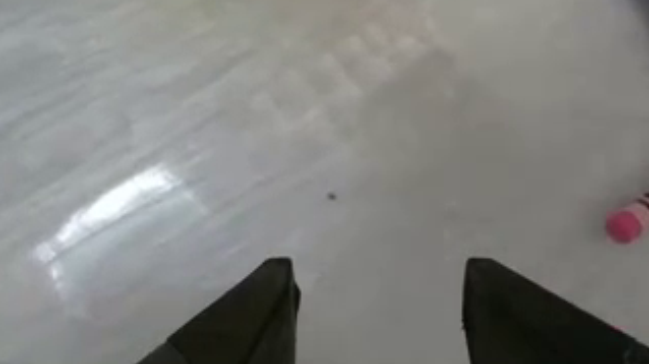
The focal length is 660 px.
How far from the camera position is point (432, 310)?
169 millimetres

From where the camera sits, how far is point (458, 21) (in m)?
0.191

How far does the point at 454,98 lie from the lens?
0.185m

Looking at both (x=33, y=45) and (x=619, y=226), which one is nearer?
(x=33, y=45)

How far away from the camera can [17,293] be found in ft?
0.472

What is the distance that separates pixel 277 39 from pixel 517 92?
0.071m

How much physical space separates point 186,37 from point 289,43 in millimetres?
27

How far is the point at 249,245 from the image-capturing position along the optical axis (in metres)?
0.160

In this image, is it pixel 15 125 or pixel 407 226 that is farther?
pixel 407 226

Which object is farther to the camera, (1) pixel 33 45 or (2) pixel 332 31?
(2) pixel 332 31

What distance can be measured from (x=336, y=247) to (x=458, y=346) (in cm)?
4.1

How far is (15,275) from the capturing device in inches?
5.70

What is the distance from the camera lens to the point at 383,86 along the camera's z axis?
180 mm

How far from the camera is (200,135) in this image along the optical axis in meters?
0.163

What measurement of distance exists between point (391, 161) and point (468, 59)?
0.040 meters

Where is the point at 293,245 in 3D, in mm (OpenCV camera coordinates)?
(-8, 16, 163)

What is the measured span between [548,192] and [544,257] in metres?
0.019

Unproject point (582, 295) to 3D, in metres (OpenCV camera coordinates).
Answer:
(0.071, 0.031, 0.182)

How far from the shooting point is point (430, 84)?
0.604 feet

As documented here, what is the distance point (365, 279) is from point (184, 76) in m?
0.068

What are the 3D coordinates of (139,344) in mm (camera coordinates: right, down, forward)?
(-42, 37, 148)
